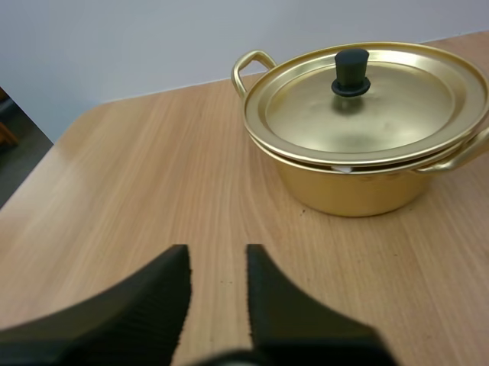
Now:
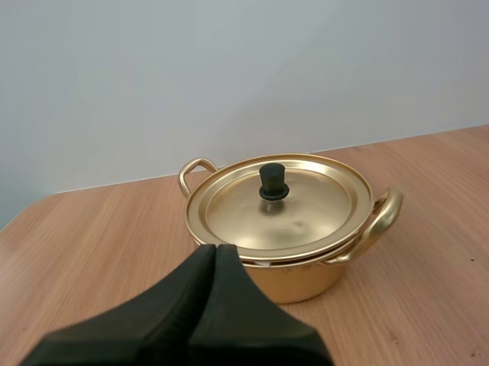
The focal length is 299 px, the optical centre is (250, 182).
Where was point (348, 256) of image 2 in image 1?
[449, 164]
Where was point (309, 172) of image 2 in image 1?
[394, 65]
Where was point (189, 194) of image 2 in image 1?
[245, 92]
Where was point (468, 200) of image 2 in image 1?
out of view
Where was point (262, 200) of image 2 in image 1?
[335, 96]
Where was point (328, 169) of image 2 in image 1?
[420, 59]
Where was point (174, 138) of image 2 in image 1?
[221, 35]
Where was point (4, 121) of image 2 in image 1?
[41, 21]
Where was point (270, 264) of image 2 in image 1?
[351, 170]
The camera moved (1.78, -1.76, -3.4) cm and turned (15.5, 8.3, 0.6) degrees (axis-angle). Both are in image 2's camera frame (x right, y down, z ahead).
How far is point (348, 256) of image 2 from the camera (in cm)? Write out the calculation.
Match in image 1: (449, 164)
Lens distortion: small
Corrected for the turn = (449, 164) rotated by (-15.5, -8.3, -0.6) degrees = (395, 242)
Parallax in x = 395 - 348 = 47 px
Pixels from centre = 395 - 250 = 145 px
Depth = (focal length * move right - pixels from centre * move ahead) / parallax = (299 * 1.78 - 145 * (-3.4)) / 47 = (532.22 - (-493)) / 47 = 1025.22 / 47 = 21.8 cm
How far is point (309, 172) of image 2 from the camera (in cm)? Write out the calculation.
Match in image 1: (394, 65)
Lens distortion: small
Corrected for the turn = (394, 65) rotated by (-15.5, -8.3, -0.6) degrees = (336, 154)
Parallax in x = 336 - 309 = 27 px
Pixels from centre = 336 - 250 = 86 px
Depth = (focal length * move right - pixels from centre * move ahead) / parallax = (299 * 1.78 - 86 * (-3.4)) / 27 = (532.22 - (-292.4)) / 27 = 824.62 / 27 = 30.5 cm
